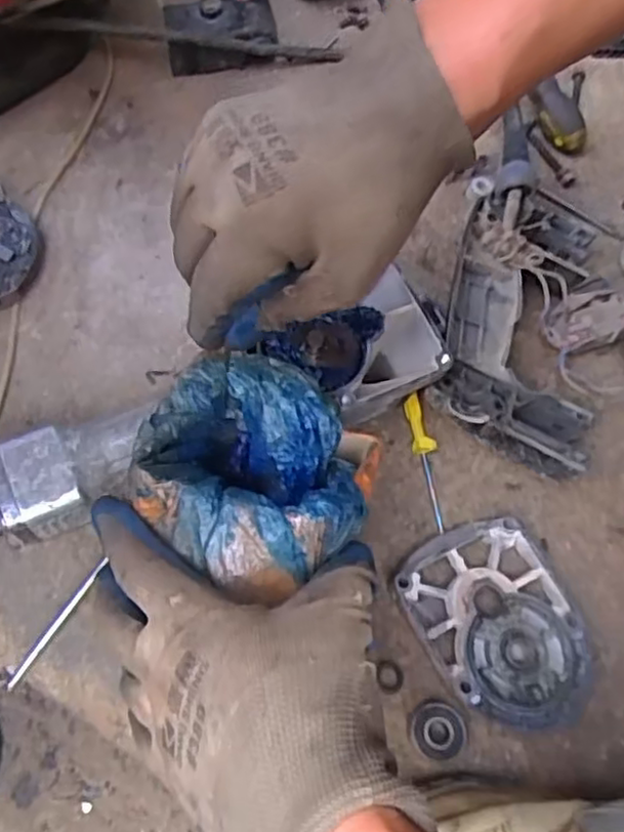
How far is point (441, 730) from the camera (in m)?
0.387
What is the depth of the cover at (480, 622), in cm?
41.1
